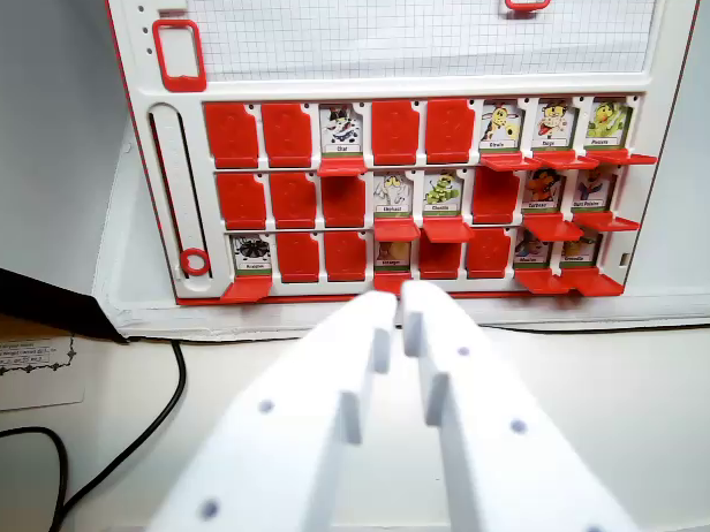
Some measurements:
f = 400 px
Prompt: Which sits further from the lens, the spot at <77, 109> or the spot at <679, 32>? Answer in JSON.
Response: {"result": "spot at <77, 109>"}

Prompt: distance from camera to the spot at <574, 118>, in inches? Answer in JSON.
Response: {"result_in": 9.2}

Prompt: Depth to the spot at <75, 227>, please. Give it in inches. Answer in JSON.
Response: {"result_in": 10.4}

